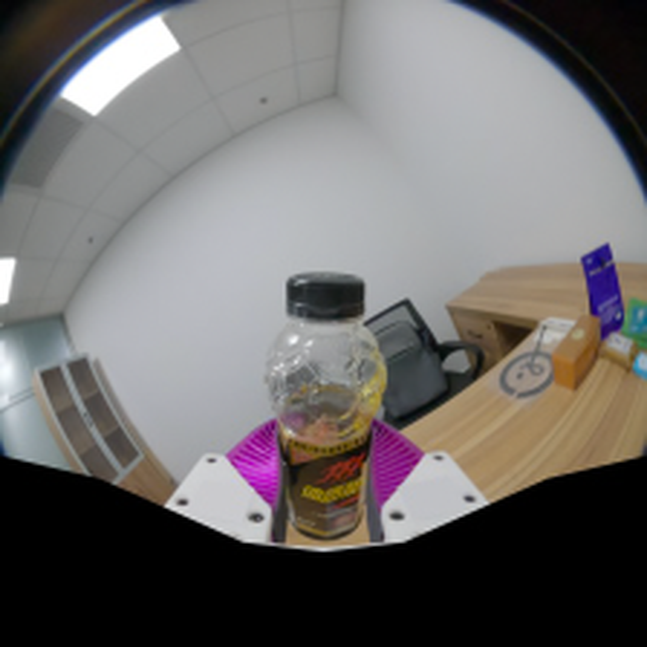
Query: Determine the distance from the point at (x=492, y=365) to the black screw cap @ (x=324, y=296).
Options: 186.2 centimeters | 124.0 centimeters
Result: 124.0 centimeters
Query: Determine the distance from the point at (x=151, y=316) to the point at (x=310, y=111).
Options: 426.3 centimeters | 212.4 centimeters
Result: 212.4 centimeters
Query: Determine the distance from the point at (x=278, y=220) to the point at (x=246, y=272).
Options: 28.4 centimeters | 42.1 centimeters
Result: 42.1 centimeters
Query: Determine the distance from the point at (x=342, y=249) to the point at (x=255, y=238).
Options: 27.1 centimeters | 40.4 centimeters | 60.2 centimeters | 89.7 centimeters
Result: 60.2 centimeters
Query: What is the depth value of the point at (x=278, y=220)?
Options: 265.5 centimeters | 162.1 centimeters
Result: 162.1 centimeters
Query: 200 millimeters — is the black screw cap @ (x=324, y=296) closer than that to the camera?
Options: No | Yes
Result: Yes
